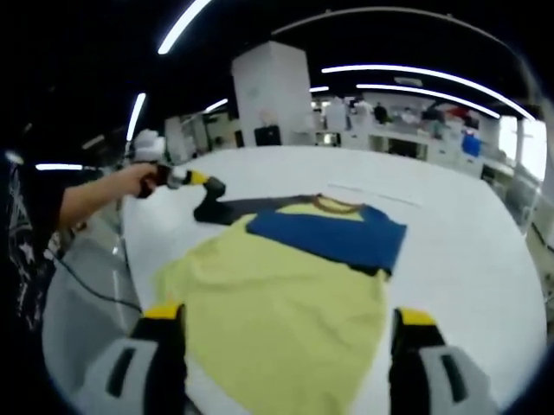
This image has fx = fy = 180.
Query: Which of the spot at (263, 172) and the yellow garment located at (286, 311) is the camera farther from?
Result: The more distant is the spot at (263, 172).
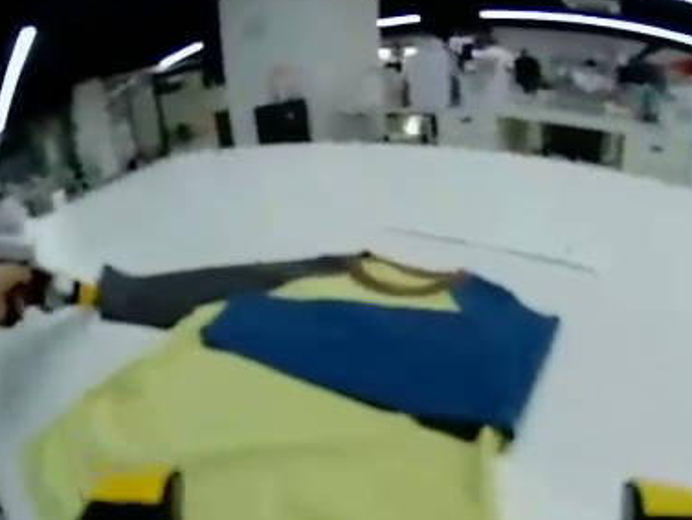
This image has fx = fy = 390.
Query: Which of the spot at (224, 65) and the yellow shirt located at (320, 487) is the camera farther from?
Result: The more distant is the spot at (224, 65).
